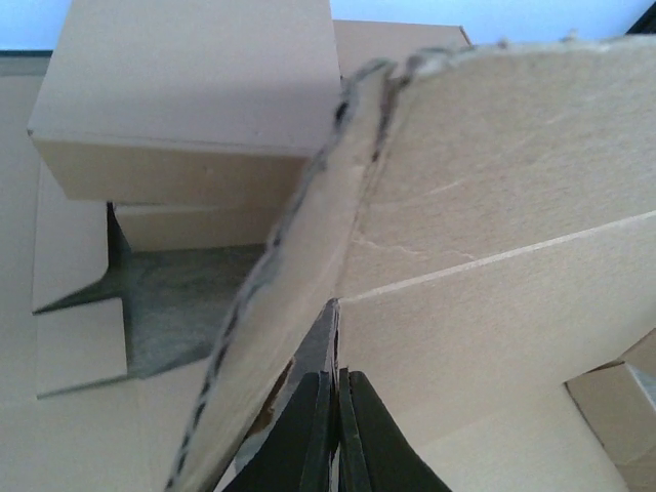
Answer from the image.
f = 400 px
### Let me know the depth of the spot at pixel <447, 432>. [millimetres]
approximately 298 mm

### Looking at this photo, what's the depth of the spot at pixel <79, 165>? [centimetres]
approximately 23.4 cm

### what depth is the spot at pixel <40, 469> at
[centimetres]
approximately 24.7 cm

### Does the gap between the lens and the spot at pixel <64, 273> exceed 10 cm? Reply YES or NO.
YES

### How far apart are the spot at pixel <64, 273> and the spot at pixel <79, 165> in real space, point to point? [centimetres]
approximately 10.3 cm

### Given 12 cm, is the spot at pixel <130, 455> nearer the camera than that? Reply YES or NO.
NO

